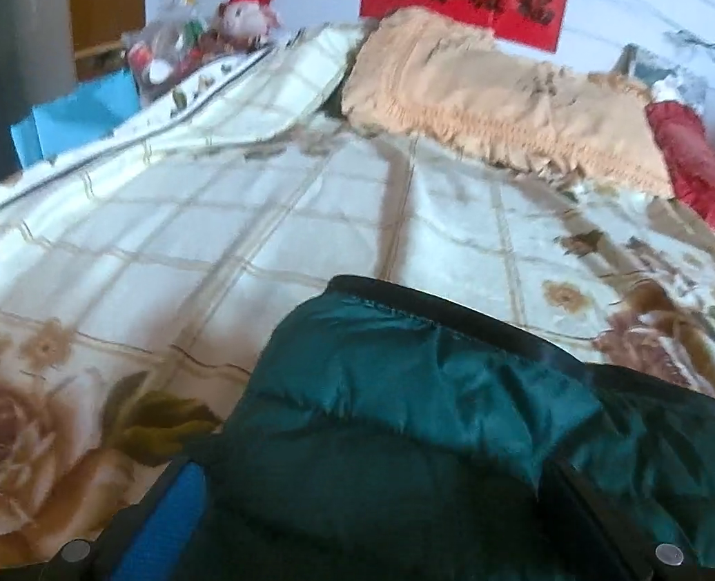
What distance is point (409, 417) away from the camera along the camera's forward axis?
112 millimetres

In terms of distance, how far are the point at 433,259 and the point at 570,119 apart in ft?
1.903

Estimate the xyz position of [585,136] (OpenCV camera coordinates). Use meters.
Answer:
(0.413, -0.299, 0.672)

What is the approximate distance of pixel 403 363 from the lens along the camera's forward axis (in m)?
0.120

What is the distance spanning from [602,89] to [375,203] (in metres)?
0.753

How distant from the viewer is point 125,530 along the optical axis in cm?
6.8

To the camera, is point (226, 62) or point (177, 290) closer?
point (177, 290)

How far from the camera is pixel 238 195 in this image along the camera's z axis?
1.354ft

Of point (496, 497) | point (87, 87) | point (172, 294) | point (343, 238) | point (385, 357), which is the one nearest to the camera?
point (496, 497)

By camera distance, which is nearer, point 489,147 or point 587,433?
point 587,433

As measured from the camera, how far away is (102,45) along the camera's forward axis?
40.17 inches

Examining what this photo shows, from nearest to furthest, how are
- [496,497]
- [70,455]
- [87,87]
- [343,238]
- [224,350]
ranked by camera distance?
[496,497] < [70,455] < [224,350] < [343,238] < [87,87]

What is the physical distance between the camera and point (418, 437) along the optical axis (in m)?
0.110

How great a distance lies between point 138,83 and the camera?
2.628 ft

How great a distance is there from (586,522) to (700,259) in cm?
52.4

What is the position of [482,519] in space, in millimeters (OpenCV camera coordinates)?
(31, 56, 91)

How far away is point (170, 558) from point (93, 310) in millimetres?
255

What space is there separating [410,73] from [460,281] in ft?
1.881

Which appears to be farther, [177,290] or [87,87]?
[87,87]

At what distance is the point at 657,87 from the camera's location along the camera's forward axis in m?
0.785

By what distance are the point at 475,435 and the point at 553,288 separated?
0.253 metres

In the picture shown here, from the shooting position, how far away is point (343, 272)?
0.317m

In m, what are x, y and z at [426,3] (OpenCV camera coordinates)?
(0.159, -0.716, 0.867)
